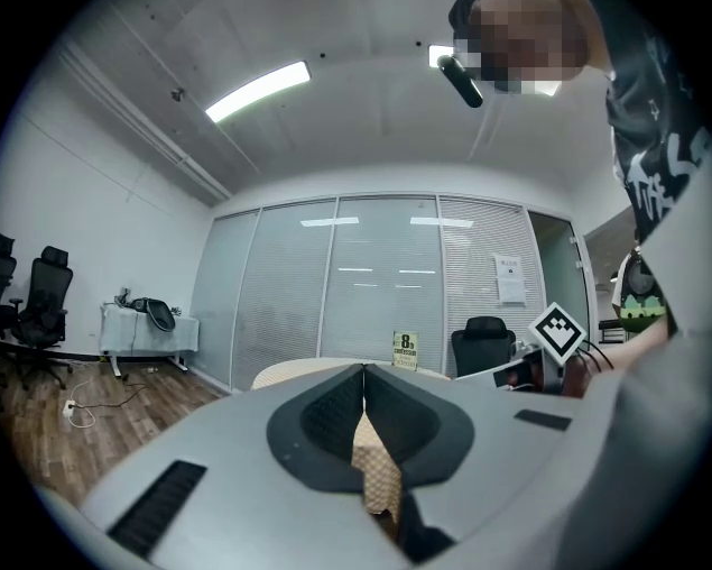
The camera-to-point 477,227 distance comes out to 4.8 feet.
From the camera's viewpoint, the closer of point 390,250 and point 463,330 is point 463,330.
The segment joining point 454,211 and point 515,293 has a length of 3.3 feet.
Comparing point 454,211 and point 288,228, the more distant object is point 288,228.
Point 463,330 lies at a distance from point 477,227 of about 3.4 feet.
